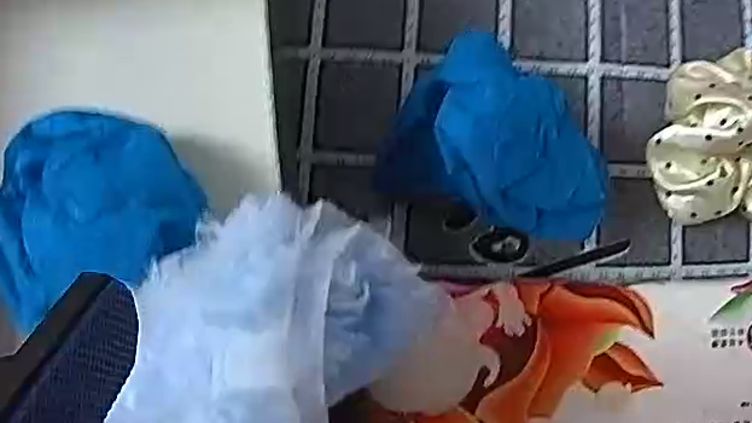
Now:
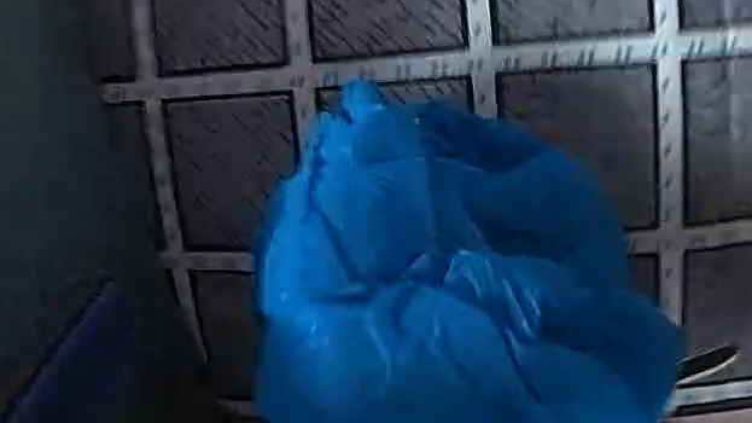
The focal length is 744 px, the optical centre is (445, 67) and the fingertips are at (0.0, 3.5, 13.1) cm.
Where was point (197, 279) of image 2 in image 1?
[316, 169]
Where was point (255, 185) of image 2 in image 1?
[367, 113]
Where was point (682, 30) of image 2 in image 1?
[602, 62]
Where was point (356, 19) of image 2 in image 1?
[442, 34]
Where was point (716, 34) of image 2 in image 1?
[618, 66]
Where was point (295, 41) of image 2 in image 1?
[408, 39]
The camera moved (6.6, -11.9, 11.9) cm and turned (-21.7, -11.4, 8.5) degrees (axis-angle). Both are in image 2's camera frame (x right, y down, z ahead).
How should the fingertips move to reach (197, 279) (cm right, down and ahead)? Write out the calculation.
Match in image 1: (316, 169)
Lens distortion: large, but it has little effect on this depth
Without the rotation = (316, 169) rotated by (21.7, 11.4, -8.5) degrees = (461, -109)
Shift in y = -109 − 279 = -388 px
Pixels from centre = -109 − 67 = -176 px
Depth = (focal length × move down − pixels from centre × move ahead) ÷ shift = (744 × (-11.9) − (-176) × 11.9) ÷ (-388) = (-8853.6 − (-2094.4)) ÷ (-388) = -6759.2 ÷ (-388) = 17.4 cm
Right of the camera ≈ -6.2 cm
Down from the camera ≈ 5.3 cm
Offset = (right, down, depth) − fingertips = (-6.2, 5.3, 17.4) − (0.0, 3.5, 13.1) = (-6.2, 1.8, 4.3) cm
Between the fingers? no
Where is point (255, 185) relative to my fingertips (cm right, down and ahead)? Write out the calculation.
Match in image 1: (367, 113)
Lens distortion: small
Without the rotation = (367, 113) rotated by (21.7, 11.4, -8.5) degrees = (503, -176)
Shift in y = -176 − 185 = -361 px
Pixels from centre = -176 − 67 = -243 px
Depth = (focal length × move down − pixels from centre × move ahead) ÷ shift = (744 × (-11.9) − (-243) × 11.9) ÷ (-361) = (-8853.6 − (-2891.7)) ÷ (-361) = -5961.9 ÷ (-361) = 16.5 cm
Right of the camera ≈ -4.4 cm
Down from the camera ≈ 2.7 cm
Offset = (right, down, depth) − fingertips = (-4.4, 2.7, 16.5) − (0.0, 3.5, 13.1) = (-4.4, -0.8, 3.4) cm
Between the fingers? no
